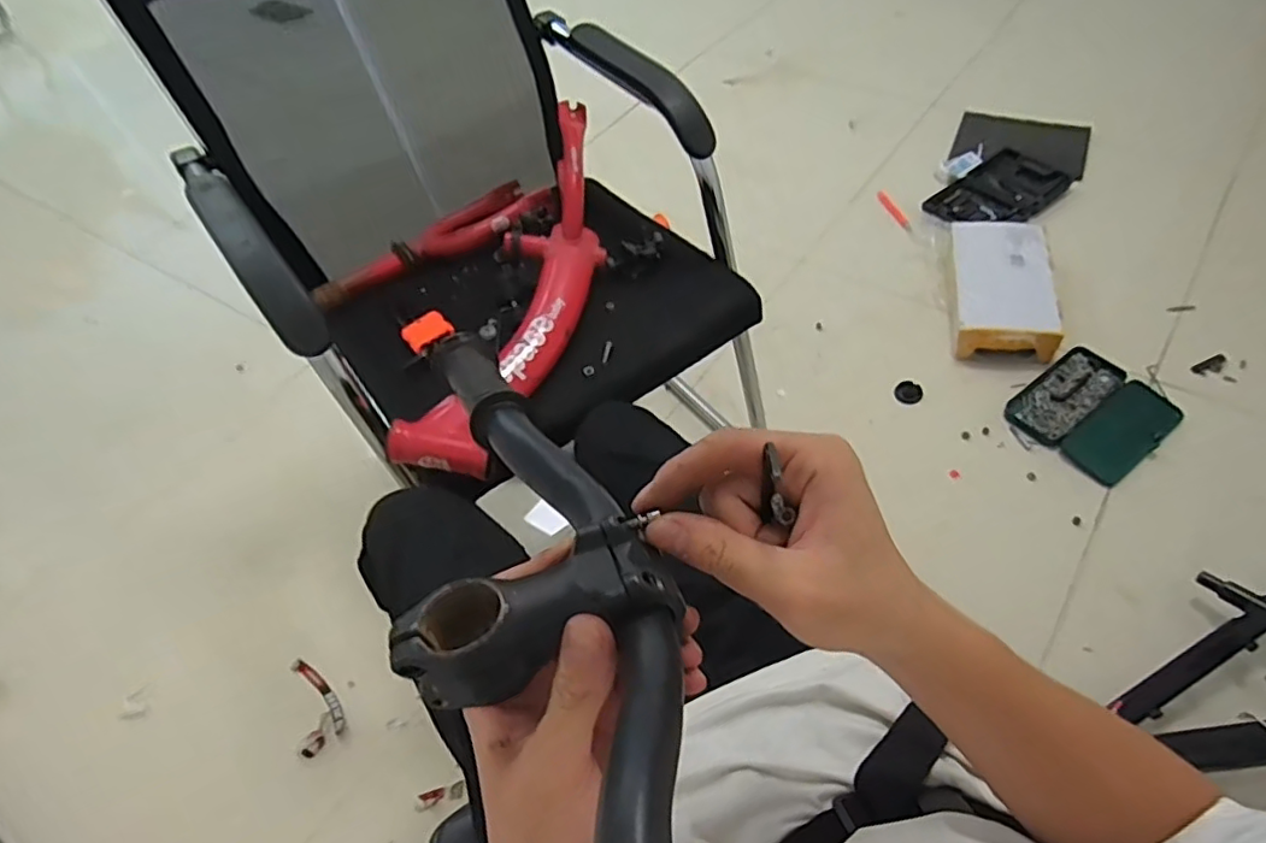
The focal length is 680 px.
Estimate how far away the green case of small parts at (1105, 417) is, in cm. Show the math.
Edge pixels: (1035, 378), (1153, 453)
Real size ~ 27.3 cm
Apparent size = sqrt((1153 - 1035)**2 + (453 - 378)**2) = 140 px
Distance = focal length * real size / apparent size = 680 * 27.3 / 140 = 132.6 cm
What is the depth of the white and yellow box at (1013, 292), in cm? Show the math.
Edge pixels: (1006, 223), (1006, 353)
Real size ~ 28.2 cm
Apparent size = 353 - 223 = 130 px
Distance = focal length * real size / apparent size = 680 * 28.2 / 130 = 147.5 cm
